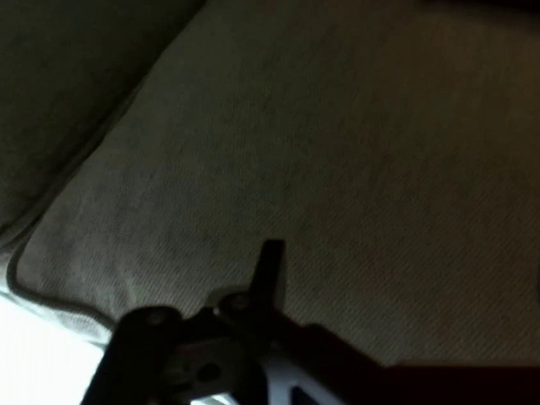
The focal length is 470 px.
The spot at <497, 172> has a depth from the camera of 29.6cm.
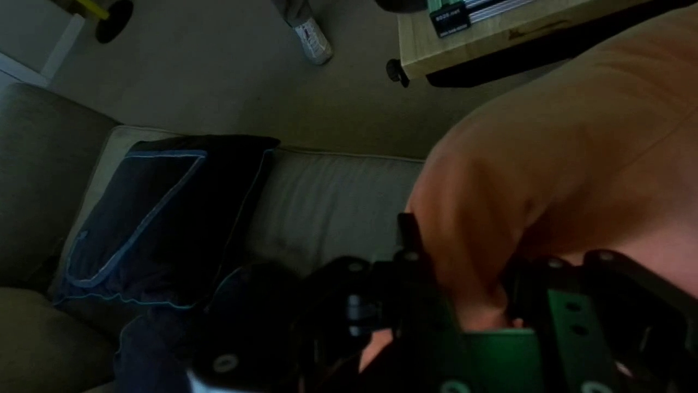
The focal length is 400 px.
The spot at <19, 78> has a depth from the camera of 287.6cm.
